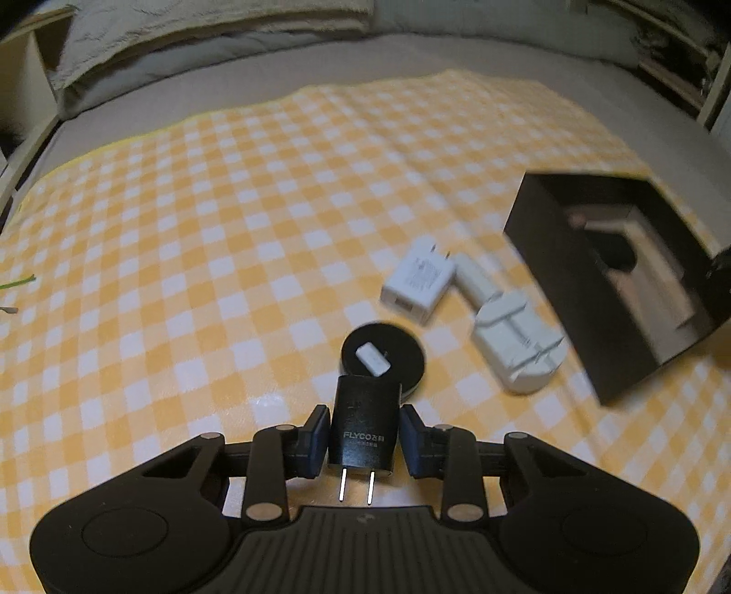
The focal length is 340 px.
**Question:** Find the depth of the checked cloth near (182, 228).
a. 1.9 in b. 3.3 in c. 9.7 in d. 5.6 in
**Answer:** c

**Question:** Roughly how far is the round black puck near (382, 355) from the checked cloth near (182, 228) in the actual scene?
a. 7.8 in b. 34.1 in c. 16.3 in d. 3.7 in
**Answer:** a

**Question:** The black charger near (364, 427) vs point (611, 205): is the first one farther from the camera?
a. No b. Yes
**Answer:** a

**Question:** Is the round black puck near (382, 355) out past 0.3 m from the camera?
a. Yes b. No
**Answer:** b

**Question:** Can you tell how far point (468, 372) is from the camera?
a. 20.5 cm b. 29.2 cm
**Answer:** a

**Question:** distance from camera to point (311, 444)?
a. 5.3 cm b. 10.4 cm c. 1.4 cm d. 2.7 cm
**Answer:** b

